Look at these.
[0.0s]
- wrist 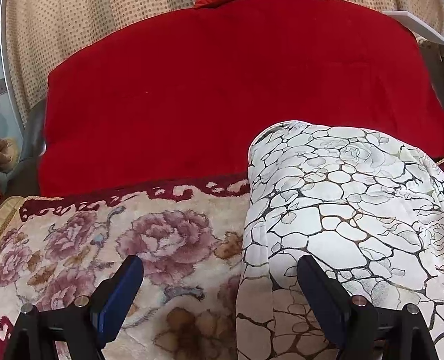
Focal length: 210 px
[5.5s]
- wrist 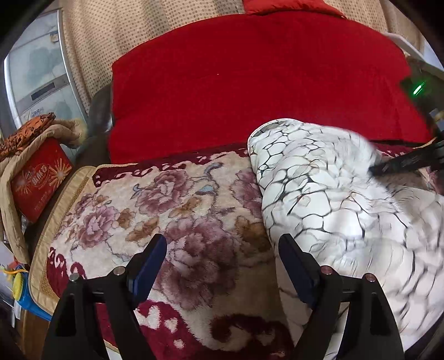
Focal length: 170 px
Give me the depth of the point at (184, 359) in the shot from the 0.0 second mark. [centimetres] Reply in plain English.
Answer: Roughly 13.5 cm.
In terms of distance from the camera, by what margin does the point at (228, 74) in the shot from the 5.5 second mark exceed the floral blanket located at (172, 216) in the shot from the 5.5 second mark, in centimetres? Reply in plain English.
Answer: Looks like 15.2 cm.
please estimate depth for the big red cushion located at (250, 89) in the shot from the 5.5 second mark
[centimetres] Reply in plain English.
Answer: Maybe 41.9 cm.
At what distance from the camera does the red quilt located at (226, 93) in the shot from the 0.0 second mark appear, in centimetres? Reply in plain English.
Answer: 45.9 cm.
